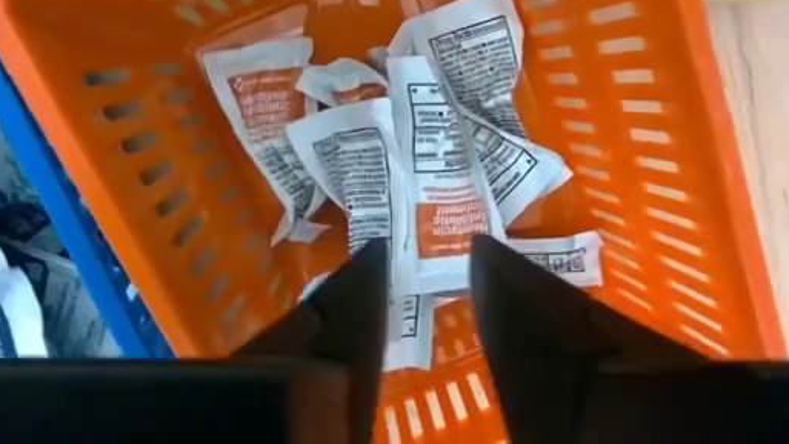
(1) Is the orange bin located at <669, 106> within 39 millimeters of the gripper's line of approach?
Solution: No
